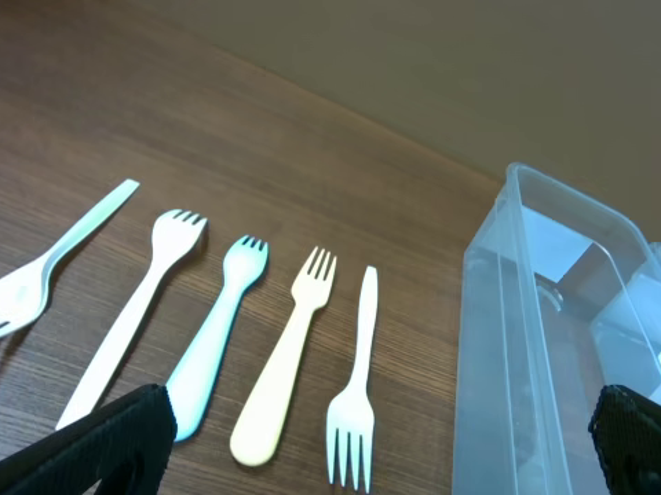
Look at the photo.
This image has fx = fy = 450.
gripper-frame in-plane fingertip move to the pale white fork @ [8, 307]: left by 18 cm, down by 5 cm
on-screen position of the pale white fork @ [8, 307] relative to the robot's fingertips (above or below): above
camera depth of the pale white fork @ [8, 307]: 21 cm
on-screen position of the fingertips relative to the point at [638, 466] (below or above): above
